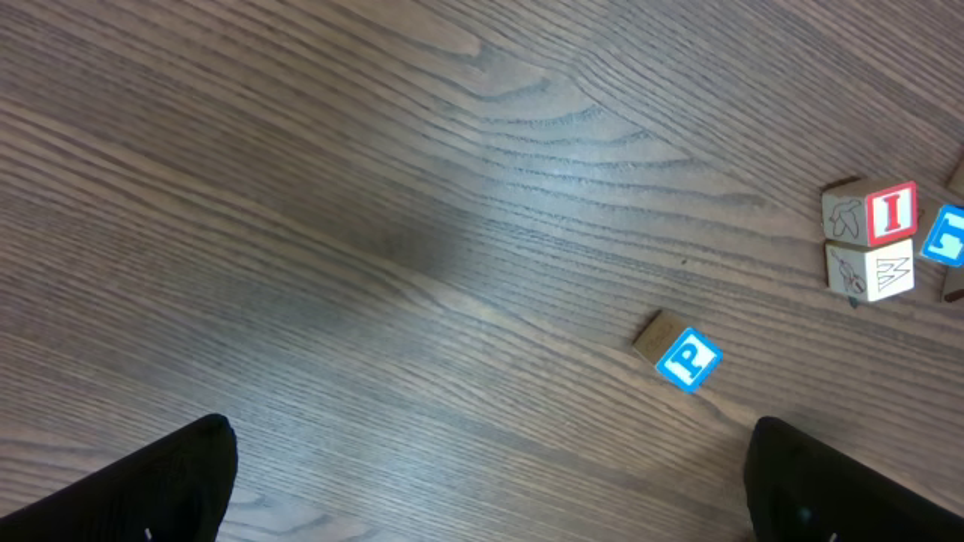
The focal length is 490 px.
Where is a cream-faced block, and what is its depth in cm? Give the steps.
Pixel: (868, 271)
Opposite edges: (869, 249), (870, 301)
Apparent size = √((870 - 869)² + (301 - 249)²) = 52 px
Actual size ≈ 3.0 cm
Depth = focal length × actual size / apparent size = 490 × 3.0 / 52 = 28.3 cm
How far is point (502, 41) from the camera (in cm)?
24.8
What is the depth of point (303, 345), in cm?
26.9
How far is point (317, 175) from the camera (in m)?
0.250
